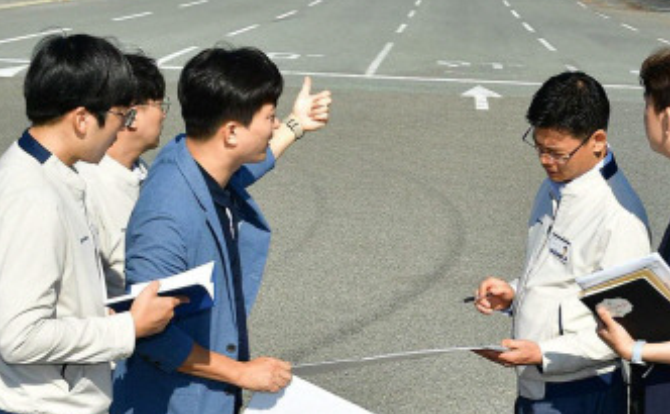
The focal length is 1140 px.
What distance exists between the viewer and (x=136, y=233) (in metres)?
2.81

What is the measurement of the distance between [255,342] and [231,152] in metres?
3.37

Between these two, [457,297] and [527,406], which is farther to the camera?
[457,297]

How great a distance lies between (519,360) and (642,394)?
360mm

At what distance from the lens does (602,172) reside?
10.4ft

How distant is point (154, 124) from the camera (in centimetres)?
408

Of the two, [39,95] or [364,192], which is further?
[364,192]

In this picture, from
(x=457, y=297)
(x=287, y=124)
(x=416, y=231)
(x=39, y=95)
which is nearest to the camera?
(x=39, y=95)

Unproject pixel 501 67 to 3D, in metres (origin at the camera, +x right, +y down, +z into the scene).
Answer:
(2.94, -2.46, 20.10)

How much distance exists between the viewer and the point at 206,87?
2.88 meters

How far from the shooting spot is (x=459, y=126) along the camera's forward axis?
1375 cm

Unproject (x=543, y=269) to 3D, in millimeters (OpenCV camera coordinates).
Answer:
(582, 174, 3197)

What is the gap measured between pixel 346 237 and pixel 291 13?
22679mm

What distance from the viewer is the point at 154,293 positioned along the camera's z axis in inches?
104

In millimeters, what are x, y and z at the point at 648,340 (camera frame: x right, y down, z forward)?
(806, 341, 2953)

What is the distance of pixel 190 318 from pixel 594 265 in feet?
3.57

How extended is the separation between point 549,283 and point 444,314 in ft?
11.9

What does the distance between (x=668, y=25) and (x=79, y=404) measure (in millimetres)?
32083

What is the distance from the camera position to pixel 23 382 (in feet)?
9.25

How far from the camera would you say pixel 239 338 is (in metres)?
2.96

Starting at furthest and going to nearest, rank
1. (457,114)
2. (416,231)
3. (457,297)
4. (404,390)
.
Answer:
(457,114), (416,231), (457,297), (404,390)

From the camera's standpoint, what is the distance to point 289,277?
7.40m

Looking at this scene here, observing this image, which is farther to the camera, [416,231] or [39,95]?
[416,231]
